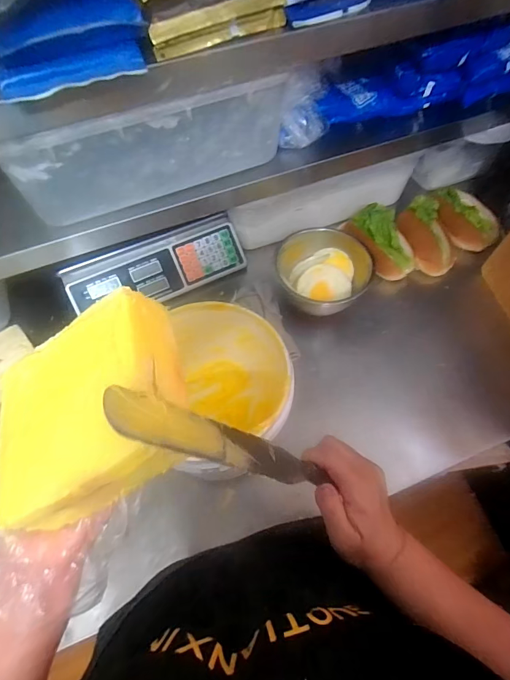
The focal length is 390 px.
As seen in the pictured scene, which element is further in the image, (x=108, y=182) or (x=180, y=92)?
(x=108, y=182)

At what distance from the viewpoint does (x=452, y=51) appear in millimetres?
628

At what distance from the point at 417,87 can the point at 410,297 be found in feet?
1.224

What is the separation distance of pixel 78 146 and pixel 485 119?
72.6 cm

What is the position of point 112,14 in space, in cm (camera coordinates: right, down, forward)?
(-14.8, -33.6, 38.9)

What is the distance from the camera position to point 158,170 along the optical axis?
0.559 m

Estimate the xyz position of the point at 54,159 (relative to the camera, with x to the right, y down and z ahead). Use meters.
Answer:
(-0.252, -0.226, 0.476)

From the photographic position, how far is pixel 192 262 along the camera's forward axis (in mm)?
740

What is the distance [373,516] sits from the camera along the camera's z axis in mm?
336

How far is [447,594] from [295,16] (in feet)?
2.030

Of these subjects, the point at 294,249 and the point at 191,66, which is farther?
the point at 294,249

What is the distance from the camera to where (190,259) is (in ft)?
2.422

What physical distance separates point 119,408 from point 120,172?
47.5cm

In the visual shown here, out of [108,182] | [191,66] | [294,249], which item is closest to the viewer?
[191,66]

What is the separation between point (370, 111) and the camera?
2.273 ft

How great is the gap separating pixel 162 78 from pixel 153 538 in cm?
59.8

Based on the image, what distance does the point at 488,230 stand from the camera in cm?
75.7

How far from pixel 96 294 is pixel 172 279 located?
139 mm

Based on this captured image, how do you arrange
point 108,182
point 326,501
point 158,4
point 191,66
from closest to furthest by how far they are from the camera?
point 326,501, point 158,4, point 191,66, point 108,182

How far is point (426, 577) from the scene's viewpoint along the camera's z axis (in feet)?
1.098

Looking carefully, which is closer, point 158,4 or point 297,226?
point 158,4

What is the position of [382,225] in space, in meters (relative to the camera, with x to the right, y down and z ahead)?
(0.247, -0.223, 0.748)

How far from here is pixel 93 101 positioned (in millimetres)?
450
